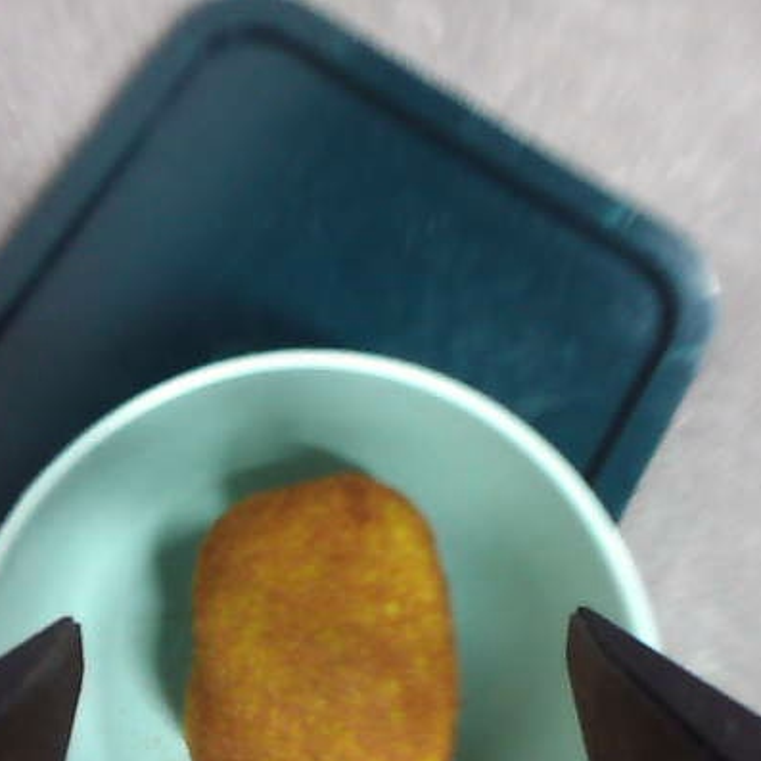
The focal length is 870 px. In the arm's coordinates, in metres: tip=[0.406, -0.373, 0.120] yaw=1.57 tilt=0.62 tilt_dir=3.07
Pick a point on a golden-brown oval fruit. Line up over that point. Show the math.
Golden-brown oval fruit: pixel (321, 656)
Going straight down, the gripper lands at: (323, 642)
Error right in the image: about -0.001 m
Error up in the image: about -0.002 m
Image right, in the arm's axes = (cos(yaw), sin(yaw)) = (cos(1.57), sin(1.57)) = (0.001, 1.000)
Image up, in the arm's axes = (-sin(yaw), cos(yaw)) = (-1.000, 0.001)
Move = error right * image right + error up * image up = -0.001 * (0.001, 1.000) + (-0.002) * (-1.000, 0.001) = (0.002, -0.001) m
Target = tip + move = (0.406, -0.373) + (0.002, -0.001) = (0.408, -0.374) m
Length of the move = sqrt(0.002^2 + (-0.001)^2) = 0.002 m
Lined up to begin with (within 0.02 m)? 0.002 < 0.02, so yes
